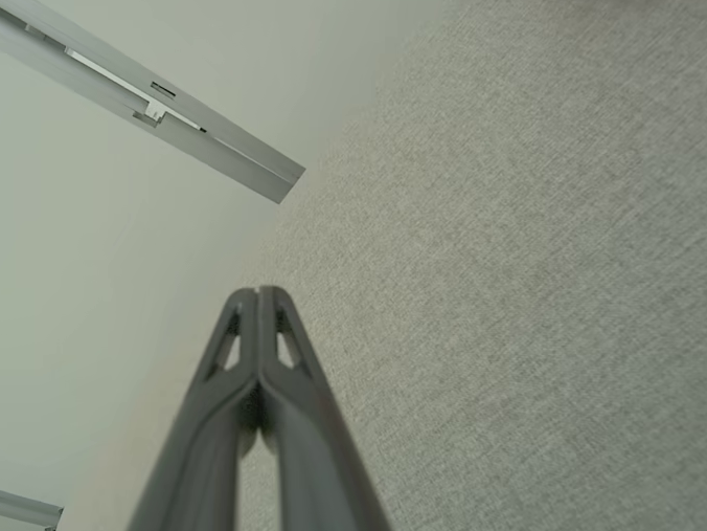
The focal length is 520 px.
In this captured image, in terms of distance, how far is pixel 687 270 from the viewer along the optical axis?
177 mm

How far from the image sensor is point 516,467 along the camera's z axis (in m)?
0.188

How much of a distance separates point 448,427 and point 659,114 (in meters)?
0.137

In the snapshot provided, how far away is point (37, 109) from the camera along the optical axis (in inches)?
25.47

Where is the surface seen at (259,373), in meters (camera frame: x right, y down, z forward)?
(-0.014, 0.017, 0.080)

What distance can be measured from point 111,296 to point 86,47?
0.422 m

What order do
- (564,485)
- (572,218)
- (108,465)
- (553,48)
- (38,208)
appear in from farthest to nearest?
(38,208) → (108,465) → (553,48) → (572,218) → (564,485)

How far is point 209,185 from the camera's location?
2.539 feet

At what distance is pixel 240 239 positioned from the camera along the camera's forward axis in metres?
0.834

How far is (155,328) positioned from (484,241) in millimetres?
802

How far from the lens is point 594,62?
9.52 inches

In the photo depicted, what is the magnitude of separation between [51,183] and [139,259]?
7.31 inches

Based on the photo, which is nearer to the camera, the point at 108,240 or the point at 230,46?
the point at 230,46

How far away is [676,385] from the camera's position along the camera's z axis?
0.166 metres

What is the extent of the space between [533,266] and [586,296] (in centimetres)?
2.5

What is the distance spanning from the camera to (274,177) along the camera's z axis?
789 mm

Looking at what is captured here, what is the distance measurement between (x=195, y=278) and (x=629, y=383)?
2.544ft

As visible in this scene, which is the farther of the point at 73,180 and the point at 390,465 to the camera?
the point at 73,180

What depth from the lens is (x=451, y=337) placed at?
0.756 feet

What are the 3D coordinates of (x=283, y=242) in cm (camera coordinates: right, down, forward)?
(-5.4, -1.8, 40.7)

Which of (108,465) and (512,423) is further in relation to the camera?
(108,465)

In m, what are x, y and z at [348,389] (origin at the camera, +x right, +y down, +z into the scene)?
(-0.003, 0.061, 0.263)

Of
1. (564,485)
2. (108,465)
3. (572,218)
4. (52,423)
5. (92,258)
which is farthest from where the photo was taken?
(52,423)
